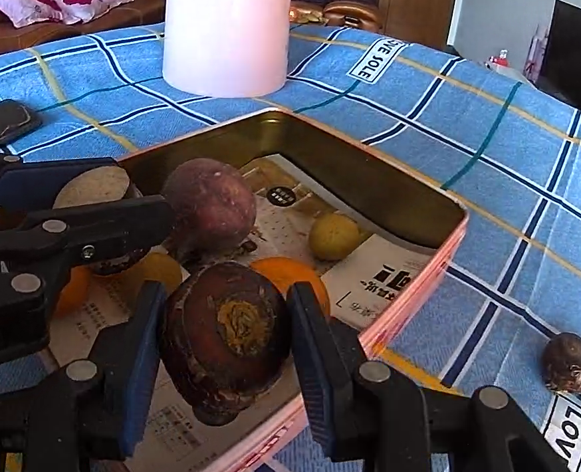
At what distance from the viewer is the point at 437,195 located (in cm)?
21.4

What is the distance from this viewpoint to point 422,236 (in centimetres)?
23.3

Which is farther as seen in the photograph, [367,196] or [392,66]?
[392,66]

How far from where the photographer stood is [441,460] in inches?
5.58

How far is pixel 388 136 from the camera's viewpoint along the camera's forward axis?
0.361 m

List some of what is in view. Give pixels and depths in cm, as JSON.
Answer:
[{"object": "pink tin", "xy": [385, 315], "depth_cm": 14.5}, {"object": "dark brown fruit", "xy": [226, 332], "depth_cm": 10.1}]

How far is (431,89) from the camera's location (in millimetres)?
395

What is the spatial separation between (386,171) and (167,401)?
0.169 meters

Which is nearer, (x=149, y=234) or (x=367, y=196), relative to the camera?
(x=149, y=234)

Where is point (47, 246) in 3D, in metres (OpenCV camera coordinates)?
(-0.063, 0.004, 0.094)

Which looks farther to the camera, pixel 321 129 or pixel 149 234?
pixel 321 129

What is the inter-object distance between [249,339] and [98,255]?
2.09 inches

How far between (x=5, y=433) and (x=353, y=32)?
20.29 inches

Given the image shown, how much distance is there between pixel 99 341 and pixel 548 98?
45.5 centimetres

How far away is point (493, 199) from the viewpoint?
0.305m

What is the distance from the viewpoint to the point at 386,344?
0.182 metres

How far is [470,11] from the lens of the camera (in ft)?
10.834

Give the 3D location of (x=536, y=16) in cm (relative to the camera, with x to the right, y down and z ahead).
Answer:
(170.1, -133.6, 205.1)
